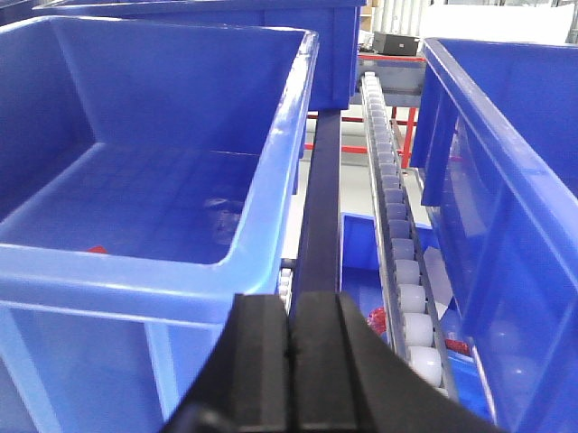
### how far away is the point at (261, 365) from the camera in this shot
8.3 cm

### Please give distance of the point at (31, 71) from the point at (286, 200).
46.1 cm

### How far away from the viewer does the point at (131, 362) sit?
18.0 cm

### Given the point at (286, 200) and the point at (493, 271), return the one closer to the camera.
the point at (286, 200)

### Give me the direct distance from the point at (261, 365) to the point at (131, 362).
11.9 cm

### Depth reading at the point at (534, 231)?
24.8 cm

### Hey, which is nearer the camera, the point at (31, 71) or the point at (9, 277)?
the point at (9, 277)

